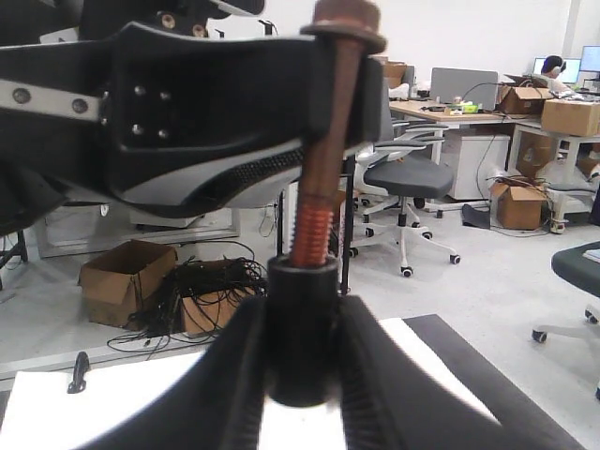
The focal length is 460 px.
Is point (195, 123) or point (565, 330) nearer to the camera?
point (195, 123)

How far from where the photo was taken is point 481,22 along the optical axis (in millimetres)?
4442

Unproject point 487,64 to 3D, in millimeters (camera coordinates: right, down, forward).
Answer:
(1841, -1384, 4577)

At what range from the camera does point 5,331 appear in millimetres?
2015

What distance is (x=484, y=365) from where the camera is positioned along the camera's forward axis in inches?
27.61

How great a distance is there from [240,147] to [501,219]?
3466mm

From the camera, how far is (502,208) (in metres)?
3.250

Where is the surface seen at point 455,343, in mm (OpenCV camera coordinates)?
(250, 227, 750)

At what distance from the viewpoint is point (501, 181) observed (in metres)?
3.367

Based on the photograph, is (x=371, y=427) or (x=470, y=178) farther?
(x=470, y=178)

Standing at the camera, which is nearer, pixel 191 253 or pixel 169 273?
pixel 169 273

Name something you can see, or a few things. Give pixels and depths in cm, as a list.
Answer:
- bolt (327, 141): 10.3 cm
- black sleeve (300, 320): 10.3 cm

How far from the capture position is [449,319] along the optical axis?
2143mm

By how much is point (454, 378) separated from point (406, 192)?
1.882 metres

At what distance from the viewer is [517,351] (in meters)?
1.924

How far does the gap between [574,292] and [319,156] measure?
273.6cm

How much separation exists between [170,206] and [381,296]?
227.8cm

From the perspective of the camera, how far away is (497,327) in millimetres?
2080
